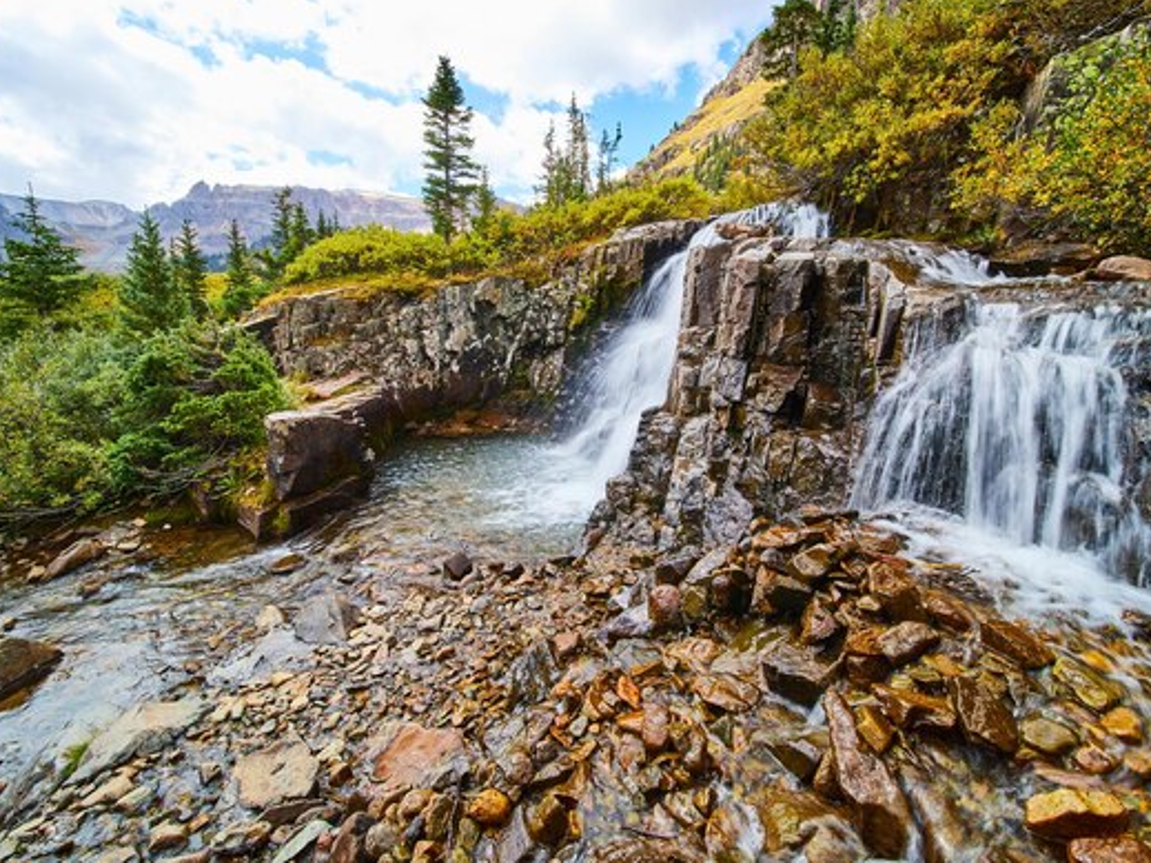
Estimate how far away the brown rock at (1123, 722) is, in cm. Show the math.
Edge pixels: (1097, 723), (1142, 723)
True size ≈ 33.9 cm
Apparent size = 1142 - 1097 = 45 px
Focal length ≈ 490 px
Distance = focal length * true size / apparent size = 490 * 33.9 / 45 = 369.1 cm
